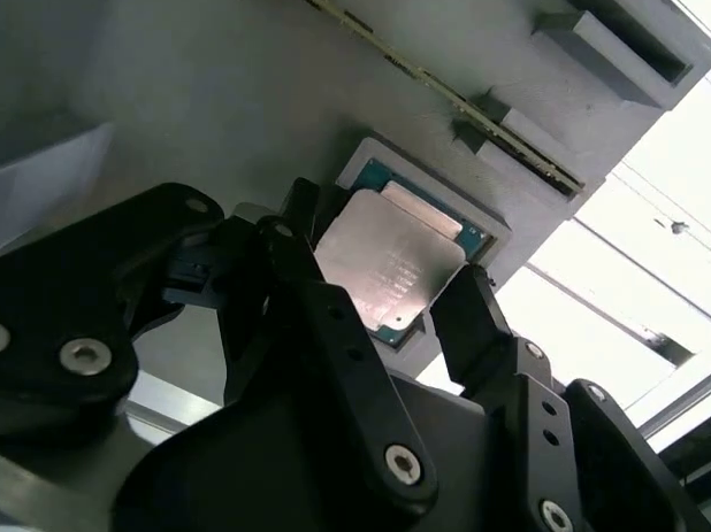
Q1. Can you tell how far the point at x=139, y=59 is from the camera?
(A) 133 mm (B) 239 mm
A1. (A) 133 mm

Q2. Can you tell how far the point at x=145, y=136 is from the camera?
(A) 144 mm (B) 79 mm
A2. (A) 144 mm

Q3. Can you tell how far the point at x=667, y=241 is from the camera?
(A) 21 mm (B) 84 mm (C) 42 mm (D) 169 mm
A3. (D) 169 mm

